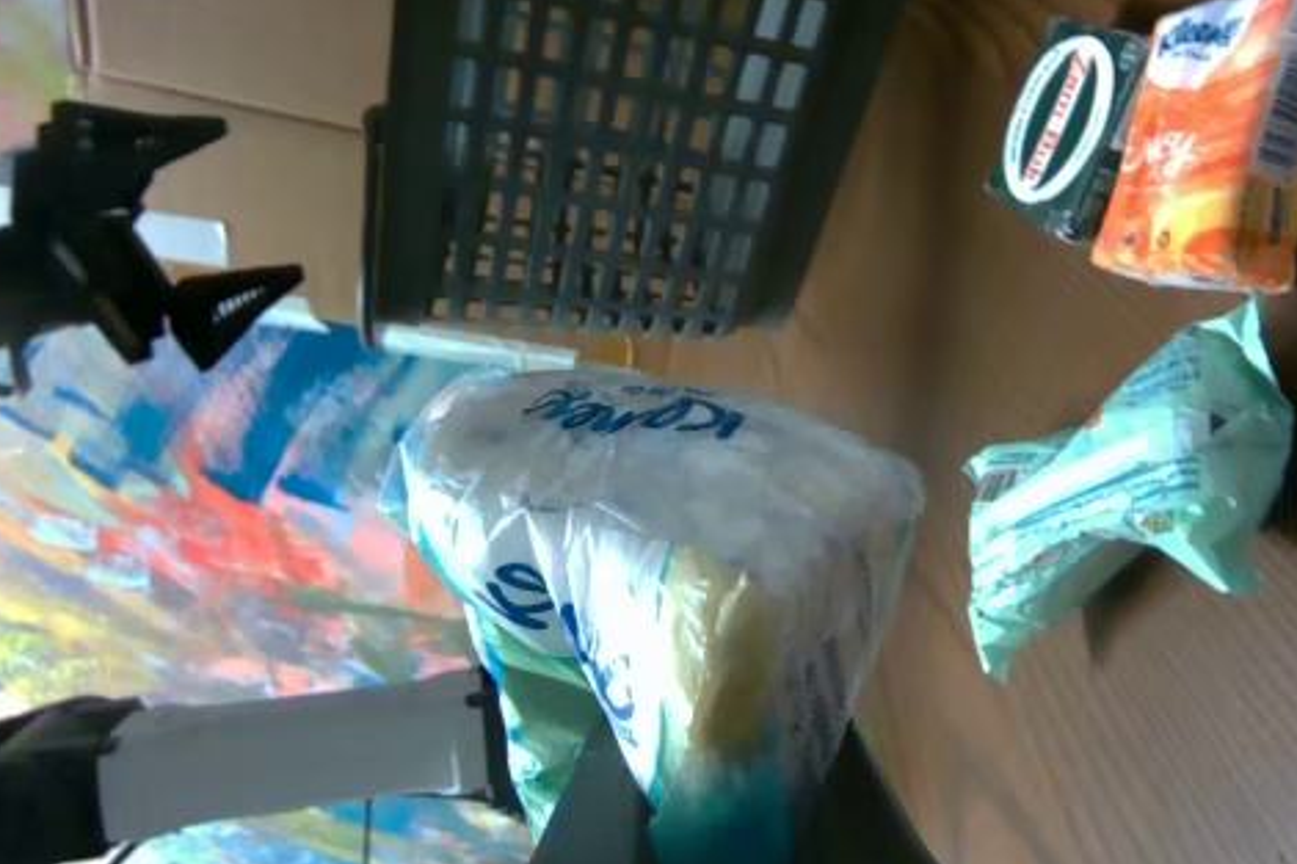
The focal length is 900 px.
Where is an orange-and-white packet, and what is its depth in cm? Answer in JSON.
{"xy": [1262, 56], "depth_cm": 21.2}
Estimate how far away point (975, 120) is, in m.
0.407
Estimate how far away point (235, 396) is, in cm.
102.0
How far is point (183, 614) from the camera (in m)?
1.165
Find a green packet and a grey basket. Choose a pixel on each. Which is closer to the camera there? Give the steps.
Green packet: at (1163, 478), depth ≈ 21.3 cm
Grey basket: at (611, 128), depth ≈ 51.2 cm
Compare the depths: 21.3 < 51.2
Closer: green packet
